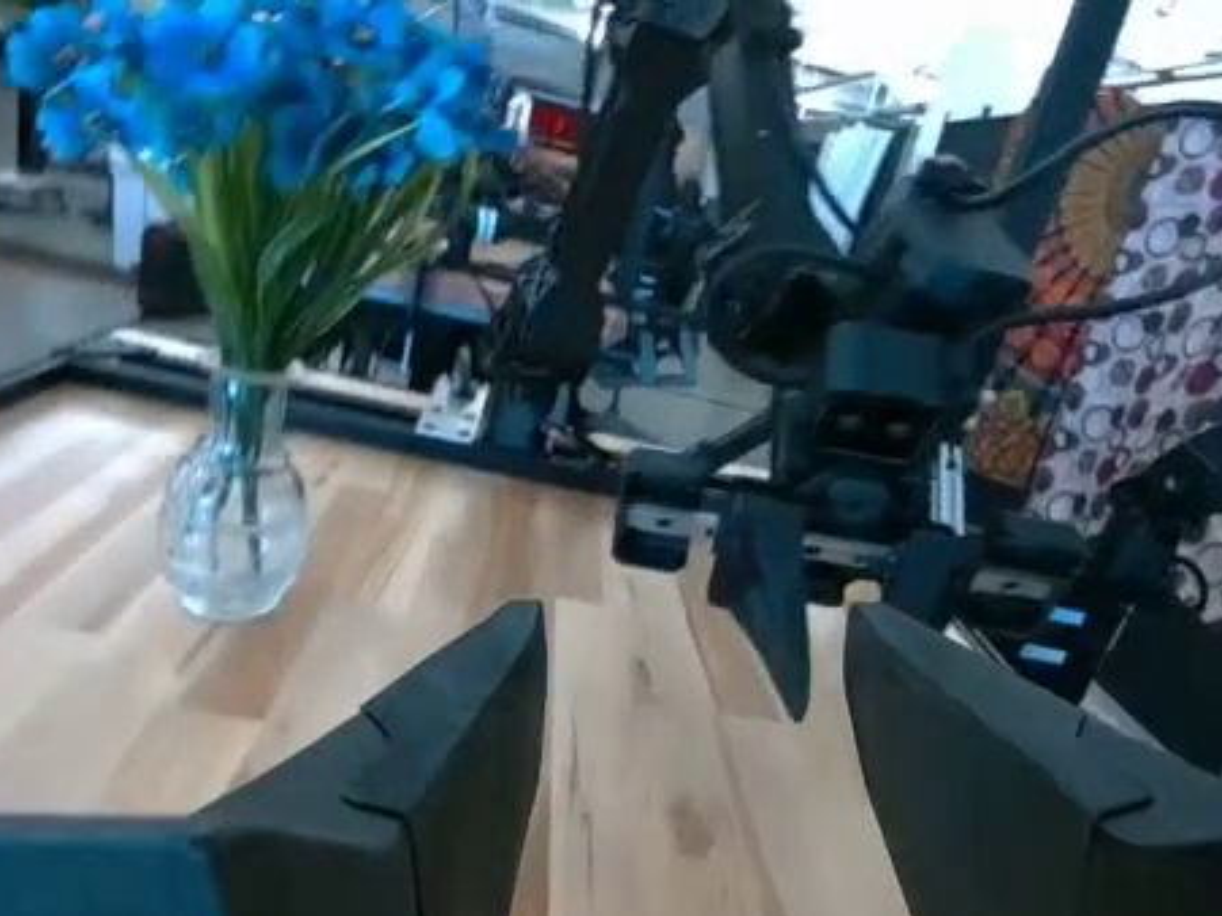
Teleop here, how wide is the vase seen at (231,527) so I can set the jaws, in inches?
2.5
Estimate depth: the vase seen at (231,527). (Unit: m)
0.426
